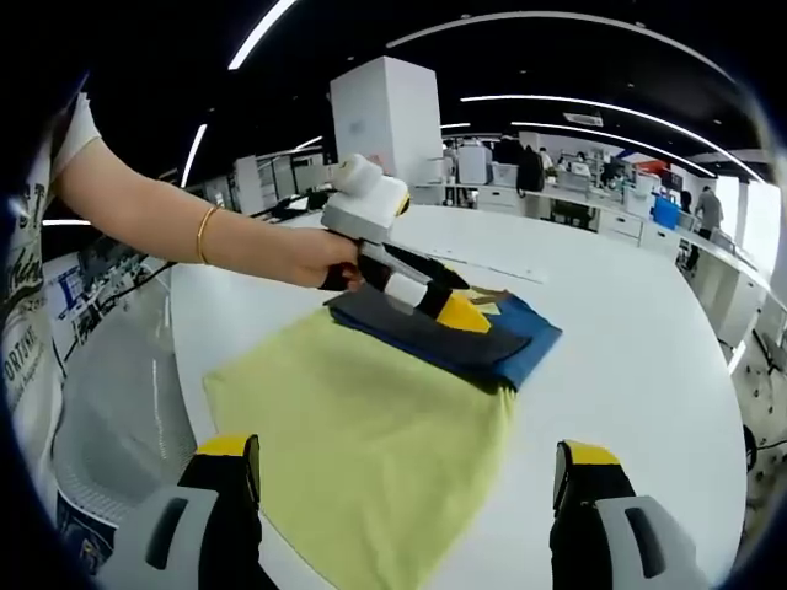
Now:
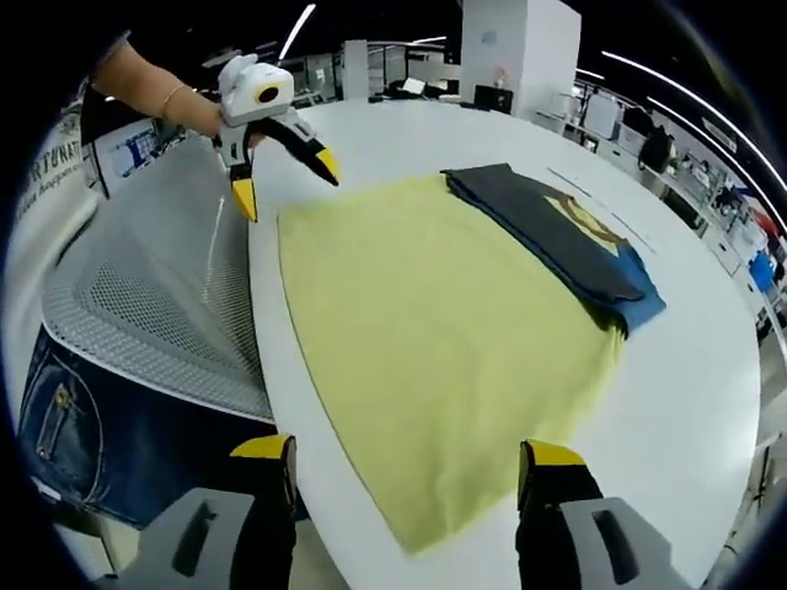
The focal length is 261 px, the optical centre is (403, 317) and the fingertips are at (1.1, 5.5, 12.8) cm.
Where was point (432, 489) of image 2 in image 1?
[376, 571]
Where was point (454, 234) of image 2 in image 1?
[340, 364]
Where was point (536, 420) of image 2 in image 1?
[443, 495]
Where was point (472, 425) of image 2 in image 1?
[389, 515]
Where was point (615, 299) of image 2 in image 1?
[494, 363]
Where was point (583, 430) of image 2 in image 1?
[491, 488]
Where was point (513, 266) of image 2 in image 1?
[394, 375]
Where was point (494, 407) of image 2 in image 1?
[402, 497]
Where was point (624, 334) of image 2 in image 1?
[512, 390]
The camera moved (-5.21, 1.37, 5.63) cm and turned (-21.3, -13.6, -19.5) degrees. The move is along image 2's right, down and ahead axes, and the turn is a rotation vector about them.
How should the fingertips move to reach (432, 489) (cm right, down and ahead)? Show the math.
Same point in image 1: (376, 571)
Lens distortion: too large to triangulate
Estimated depth ≈ 12.9 cm
Right of the camera ≈ 1.7 cm
Down from the camera ≈ 10.2 cm
Offset = (right, down, depth) - fingertips = (1.7, 10.2, 12.9) - (1.1, 5.5, 12.8) = (0.6, 4.7, 0.1) cm
If I closed now, would that point be between the fingertips? no
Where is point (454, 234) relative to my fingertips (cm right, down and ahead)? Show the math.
Same point in image 1: (340, 364)
Lens distortion: too large to triangulate
Estimated depth ≈ 26.5 cm
Right of the camera ≈ 5.4 cm
Down from the camera ≈ -8.9 cm
Offset = (right, down, depth) - fingertips = (5.4, -8.9, 26.5) - (1.1, 5.5, 12.8) = (4.3, -14.4, 13.7) cm
If I closed now, would that point be between the fingertips? no
